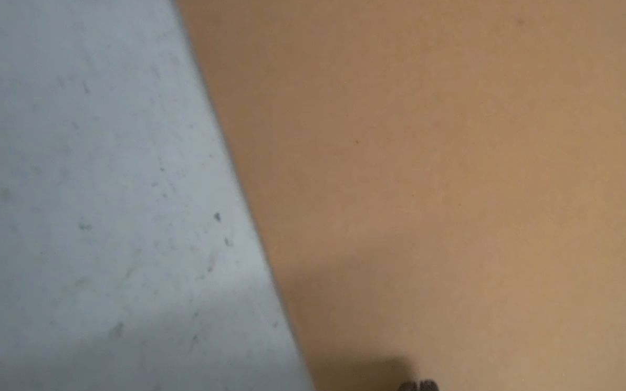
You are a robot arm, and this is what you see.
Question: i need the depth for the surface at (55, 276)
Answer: Estimated at 85 millimeters.

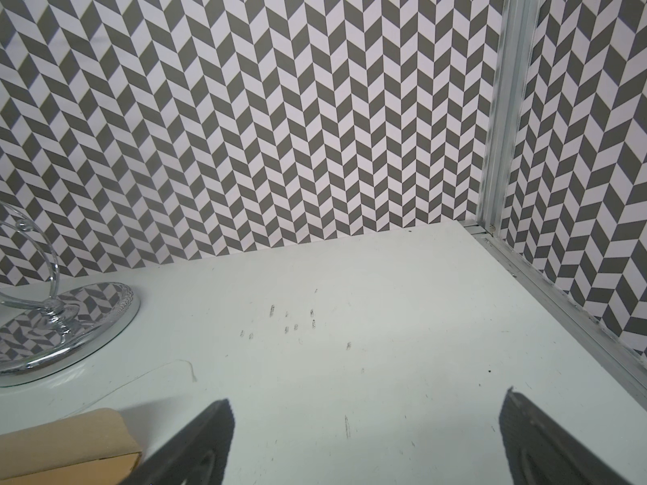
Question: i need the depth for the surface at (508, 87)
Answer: Estimated at 395 millimeters.

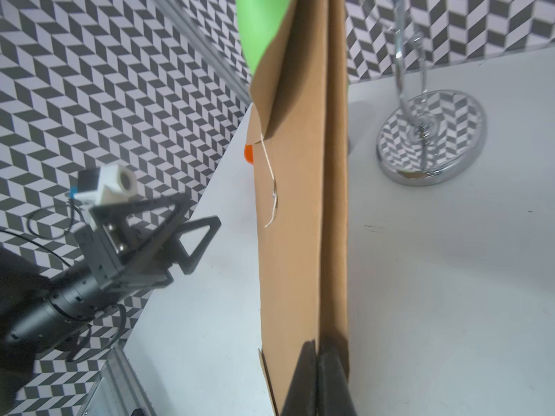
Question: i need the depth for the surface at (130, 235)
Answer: Estimated at 234 millimeters.

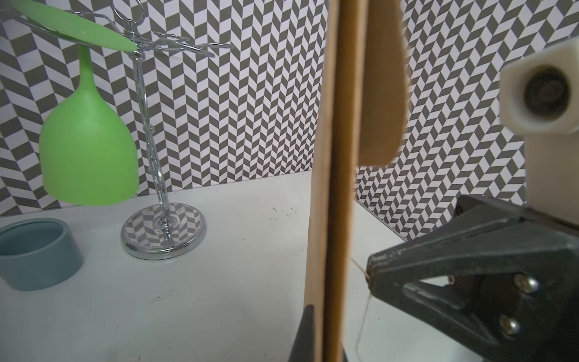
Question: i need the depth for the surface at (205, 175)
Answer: Estimated at 615 millimeters.

